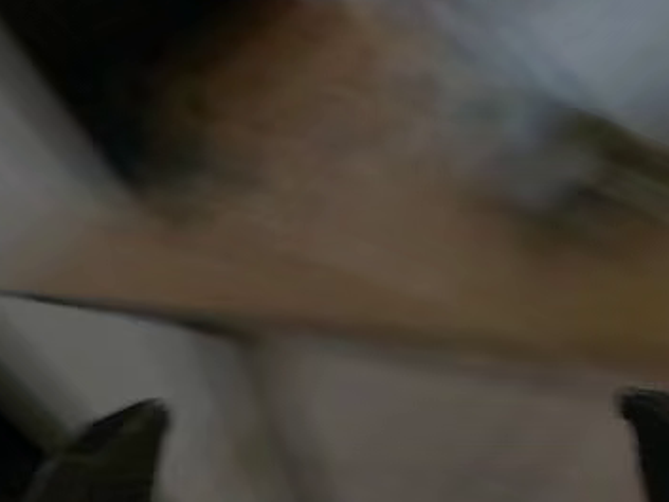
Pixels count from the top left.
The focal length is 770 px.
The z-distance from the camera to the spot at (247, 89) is 79.5 cm.
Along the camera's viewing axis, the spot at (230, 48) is 83.9 cm out.
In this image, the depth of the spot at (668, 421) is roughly 9.6 cm.
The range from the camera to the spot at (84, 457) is 8.5 cm.
